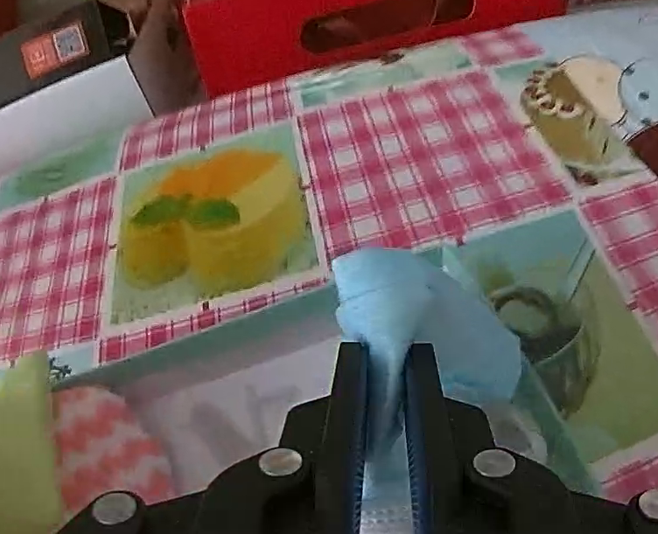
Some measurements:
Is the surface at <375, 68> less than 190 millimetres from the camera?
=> no
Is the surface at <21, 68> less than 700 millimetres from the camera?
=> yes
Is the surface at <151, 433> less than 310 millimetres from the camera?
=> yes
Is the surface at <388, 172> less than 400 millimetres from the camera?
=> yes
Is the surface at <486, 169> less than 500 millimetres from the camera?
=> yes
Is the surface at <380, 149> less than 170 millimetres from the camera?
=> no
